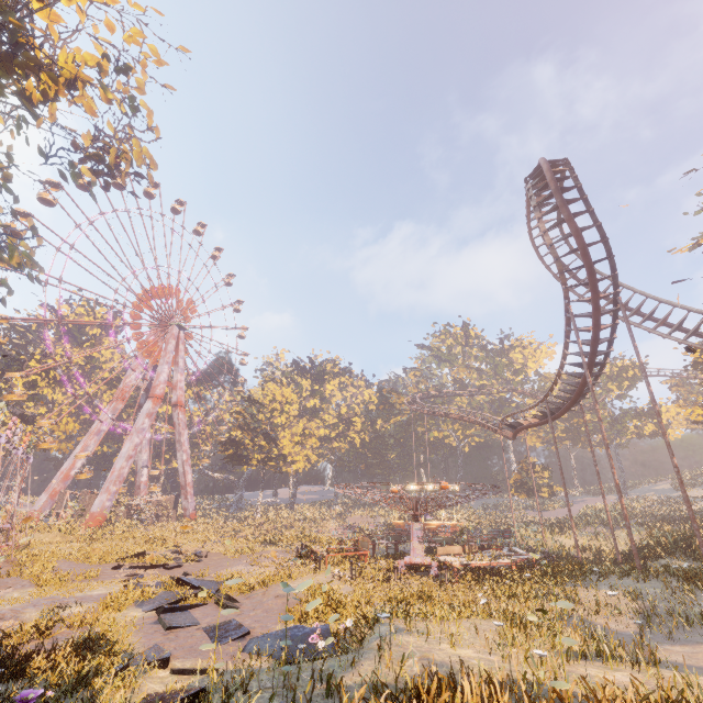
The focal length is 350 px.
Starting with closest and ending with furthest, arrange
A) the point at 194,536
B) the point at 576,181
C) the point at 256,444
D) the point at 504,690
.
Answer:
the point at 504,690
the point at 576,181
the point at 194,536
the point at 256,444

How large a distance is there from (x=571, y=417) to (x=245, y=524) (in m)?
52.2

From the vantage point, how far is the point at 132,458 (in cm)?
4012

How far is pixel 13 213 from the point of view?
18422 mm

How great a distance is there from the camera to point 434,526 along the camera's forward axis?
3669 cm

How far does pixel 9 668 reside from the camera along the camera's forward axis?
7.08 m

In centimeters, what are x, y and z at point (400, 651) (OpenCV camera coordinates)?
(84, 515, 602)

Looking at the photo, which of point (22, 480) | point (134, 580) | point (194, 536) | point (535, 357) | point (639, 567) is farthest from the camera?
point (535, 357)

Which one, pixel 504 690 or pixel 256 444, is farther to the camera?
pixel 256 444

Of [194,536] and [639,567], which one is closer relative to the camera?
[639,567]

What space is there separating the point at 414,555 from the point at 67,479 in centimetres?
4260

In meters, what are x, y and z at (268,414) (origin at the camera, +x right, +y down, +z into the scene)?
(-11.94, 9.09, 50.59)

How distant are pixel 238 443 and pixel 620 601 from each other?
41737mm

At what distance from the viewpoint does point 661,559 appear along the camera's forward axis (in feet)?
56.3

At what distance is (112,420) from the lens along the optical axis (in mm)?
41750

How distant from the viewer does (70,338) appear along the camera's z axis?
6525 centimetres

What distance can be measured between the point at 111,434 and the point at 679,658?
80374 mm

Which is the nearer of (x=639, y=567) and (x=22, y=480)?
(x=639, y=567)

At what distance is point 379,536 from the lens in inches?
666

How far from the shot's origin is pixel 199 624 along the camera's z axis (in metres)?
10.4

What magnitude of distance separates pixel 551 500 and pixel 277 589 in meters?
61.9

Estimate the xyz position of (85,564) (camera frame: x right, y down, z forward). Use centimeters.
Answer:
(-1498, 1195, 1977)

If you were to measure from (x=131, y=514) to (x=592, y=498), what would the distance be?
225 feet
